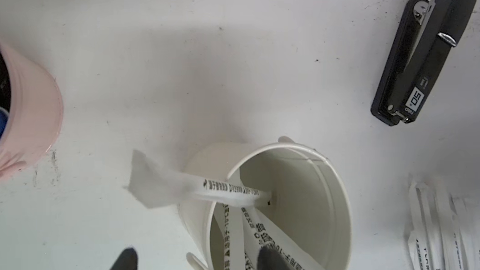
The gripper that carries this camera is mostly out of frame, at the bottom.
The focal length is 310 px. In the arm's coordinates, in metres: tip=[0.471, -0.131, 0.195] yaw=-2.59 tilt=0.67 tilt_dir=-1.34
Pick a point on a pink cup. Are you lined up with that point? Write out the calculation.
Pink cup: at (31, 105)
Going straight down, the gripper lands at: (155, 186)
Error right in the image ≈ -0.080 m
Error up in the image ≈ 0.055 m
Image right, in the arm's axes = (cos(yaw), sin(yaw)) = (cos(-2.59), sin(-2.59)) = (-0.852, -0.524)
Image up, in the arm's axes = (-sin(yaw), cos(yaw)) = (0.524, -0.852)
Move = error right × image right + error up × image up = -0.080 × (-0.852, -0.524) + 0.055 × (0.524, -0.852) = (0.097, -0.005) m
Target = tip + move = (0.471, -0.131) + (0.097, -0.005) = (0.568, -0.136) m
Distance to move = √(0.097² + (-0.005)²) = 0.097 m
Lined up (within 0.02 m)? 0.097 ≥ 0.02, so no
